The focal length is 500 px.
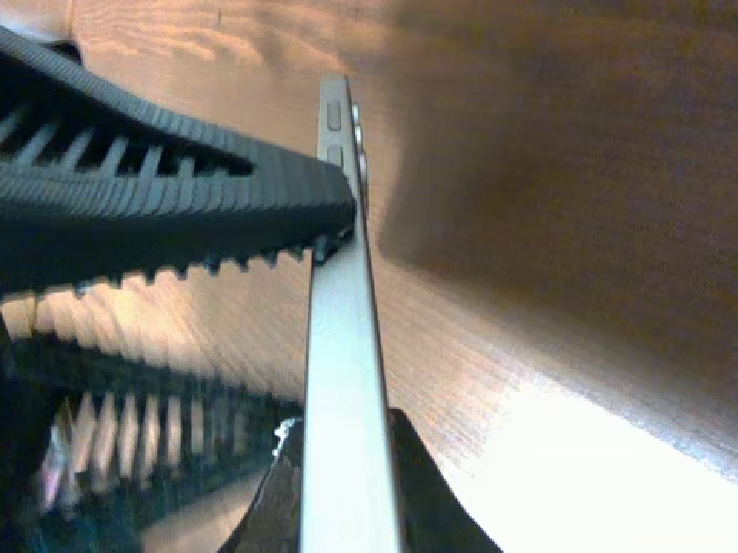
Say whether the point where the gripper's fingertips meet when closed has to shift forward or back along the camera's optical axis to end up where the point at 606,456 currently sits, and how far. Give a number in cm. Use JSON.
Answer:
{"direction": "forward", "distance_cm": 4.4}

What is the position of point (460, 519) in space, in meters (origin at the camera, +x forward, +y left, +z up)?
(0.063, -0.011, -0.031)

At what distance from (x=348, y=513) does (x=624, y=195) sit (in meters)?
0.12

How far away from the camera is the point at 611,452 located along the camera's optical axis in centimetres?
13.8

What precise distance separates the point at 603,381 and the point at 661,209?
1.88 inches

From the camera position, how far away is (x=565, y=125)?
0.496ft

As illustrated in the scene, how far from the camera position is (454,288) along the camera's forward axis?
0.18m

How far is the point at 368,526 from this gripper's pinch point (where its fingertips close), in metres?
0.03

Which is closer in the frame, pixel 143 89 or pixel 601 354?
pixel 601 354

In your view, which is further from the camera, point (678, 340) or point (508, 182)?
point (508, 182)

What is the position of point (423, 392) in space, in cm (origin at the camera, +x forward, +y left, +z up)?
(18.3, -1.9, -4.2)

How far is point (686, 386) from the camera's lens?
12.7 cm

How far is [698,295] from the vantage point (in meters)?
0.13

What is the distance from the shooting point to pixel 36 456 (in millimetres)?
110

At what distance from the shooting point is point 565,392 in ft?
0.48

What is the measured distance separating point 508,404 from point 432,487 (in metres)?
0.10

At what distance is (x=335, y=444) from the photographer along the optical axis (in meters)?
0.07

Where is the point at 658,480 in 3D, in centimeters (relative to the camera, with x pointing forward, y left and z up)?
(13.0, -7.2, -5.1)

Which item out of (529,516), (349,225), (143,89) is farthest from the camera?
(143,89)

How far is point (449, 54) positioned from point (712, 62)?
0.08 metres

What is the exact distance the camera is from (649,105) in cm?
13.5

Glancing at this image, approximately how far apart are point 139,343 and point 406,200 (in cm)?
28.9

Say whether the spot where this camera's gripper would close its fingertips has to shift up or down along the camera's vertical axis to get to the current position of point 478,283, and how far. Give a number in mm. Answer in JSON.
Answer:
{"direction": "up", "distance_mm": 32}

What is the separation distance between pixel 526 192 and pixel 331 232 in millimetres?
81

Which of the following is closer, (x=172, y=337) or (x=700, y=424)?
(x=700, y=424)

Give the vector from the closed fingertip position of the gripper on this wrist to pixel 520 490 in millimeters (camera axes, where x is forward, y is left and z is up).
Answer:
(60, -53, -31)

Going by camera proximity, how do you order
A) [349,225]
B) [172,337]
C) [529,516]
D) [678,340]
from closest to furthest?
[349,225]
[678,340]
[529,516]
[172,337]
